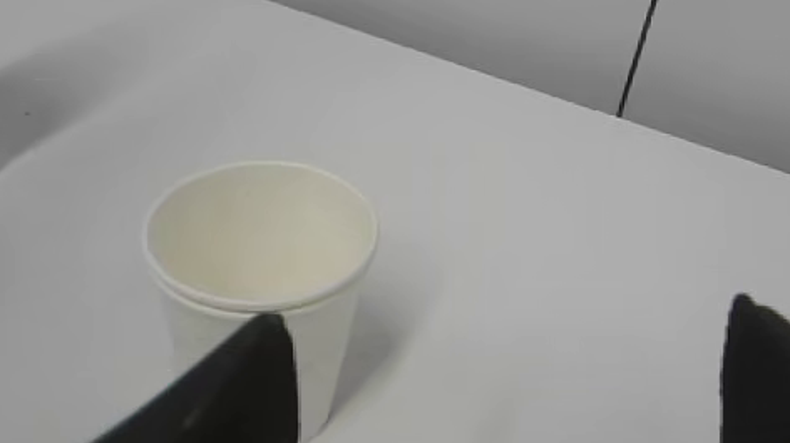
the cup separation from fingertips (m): 0.20
